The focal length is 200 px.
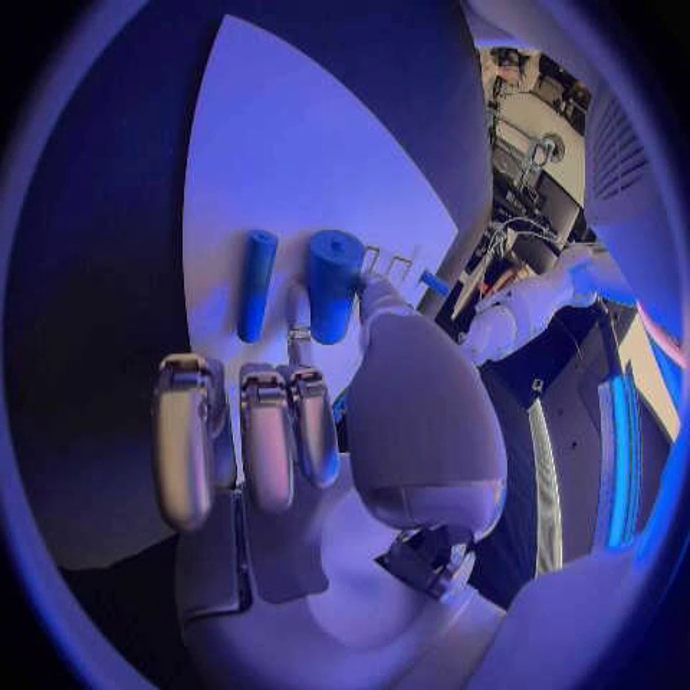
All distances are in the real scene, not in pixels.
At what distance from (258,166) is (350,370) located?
258 mm

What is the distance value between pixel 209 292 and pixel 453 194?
288 mm

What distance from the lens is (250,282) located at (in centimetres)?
8.5

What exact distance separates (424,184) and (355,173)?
0.097 meters

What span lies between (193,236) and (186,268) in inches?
0.50

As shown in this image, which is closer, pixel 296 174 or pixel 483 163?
pixel 296 174

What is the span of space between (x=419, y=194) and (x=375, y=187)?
0.222ft

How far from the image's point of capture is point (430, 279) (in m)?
0.260

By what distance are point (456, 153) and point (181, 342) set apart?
288 millimetres

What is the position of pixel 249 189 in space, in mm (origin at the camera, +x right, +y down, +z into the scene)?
(-40, -55, 70)

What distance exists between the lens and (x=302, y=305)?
0.412 feet

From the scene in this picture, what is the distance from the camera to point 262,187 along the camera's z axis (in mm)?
74

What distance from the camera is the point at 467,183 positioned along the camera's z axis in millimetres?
220

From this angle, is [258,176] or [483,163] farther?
[483,163]

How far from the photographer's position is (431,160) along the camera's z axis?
0.456 ft

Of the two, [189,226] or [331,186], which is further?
[331,186]

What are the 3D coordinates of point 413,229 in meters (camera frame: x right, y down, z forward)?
(0.079, -0.099, 0.186)

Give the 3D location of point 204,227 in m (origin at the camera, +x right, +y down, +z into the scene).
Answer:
(-0.058, -0.040, 0.066)

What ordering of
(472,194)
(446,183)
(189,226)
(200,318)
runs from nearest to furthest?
1. (189,226)
2. (200,318)
3. (446,183)
4. (472,194)

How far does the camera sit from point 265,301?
0.095 m

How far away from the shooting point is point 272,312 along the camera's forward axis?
0.125 m

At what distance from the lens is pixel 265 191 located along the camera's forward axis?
0.076m

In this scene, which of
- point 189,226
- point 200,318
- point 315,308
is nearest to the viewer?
point 189,226
